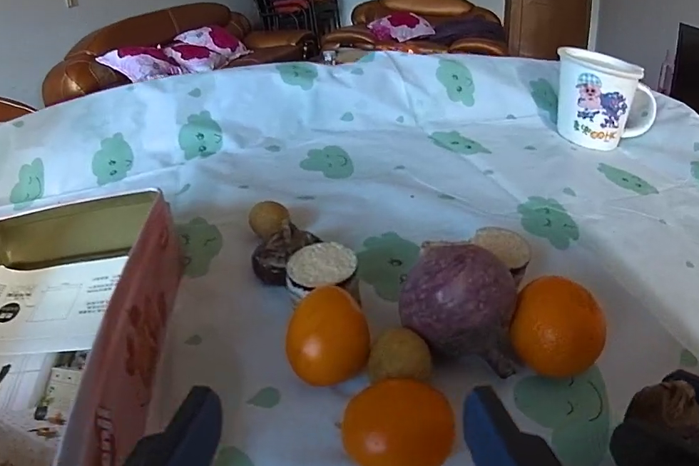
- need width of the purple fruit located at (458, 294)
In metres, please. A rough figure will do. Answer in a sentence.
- The width across the purple fruit located at (458, 294) works out to 0.05 metres.
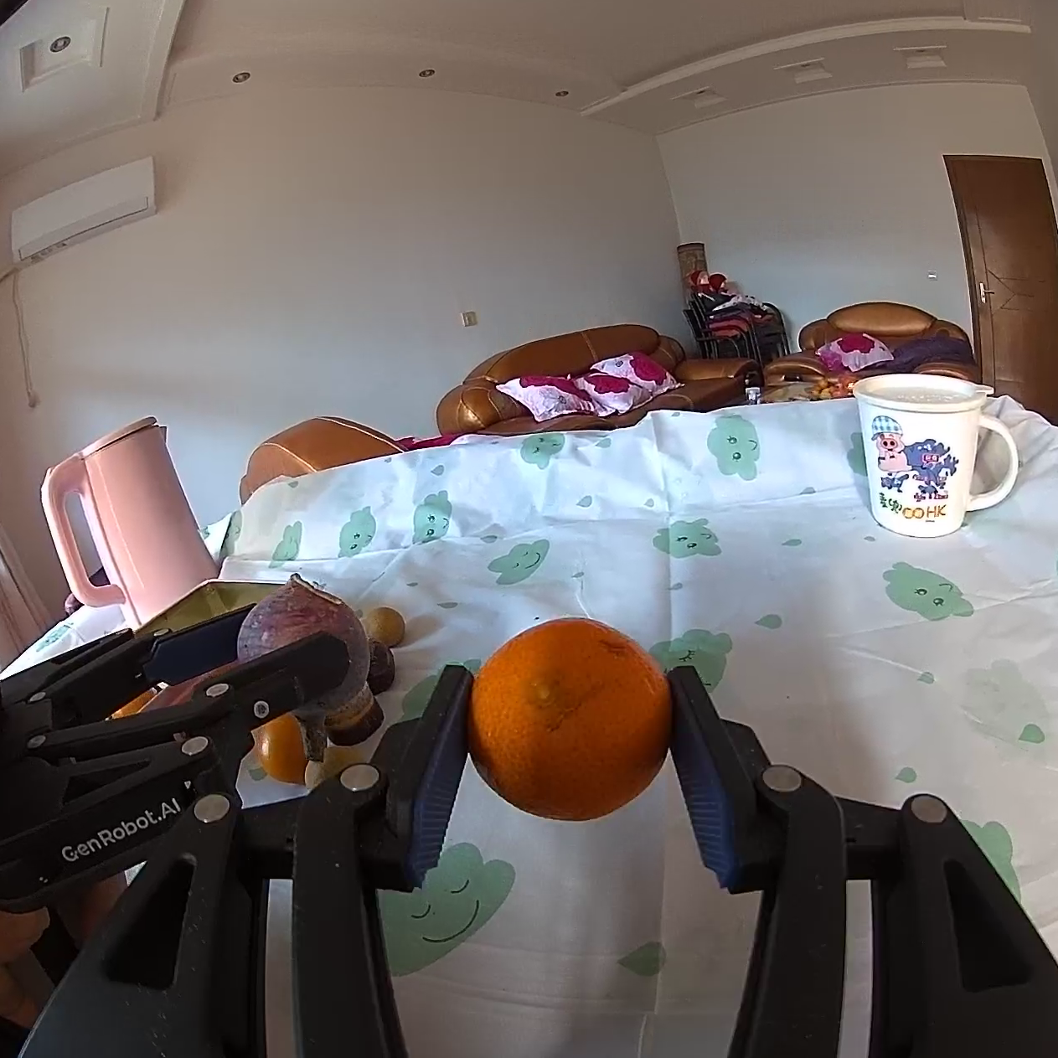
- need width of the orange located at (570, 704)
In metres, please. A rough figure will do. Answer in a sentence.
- The width across the orange located at (570, 704) works out to 0.04 metres.
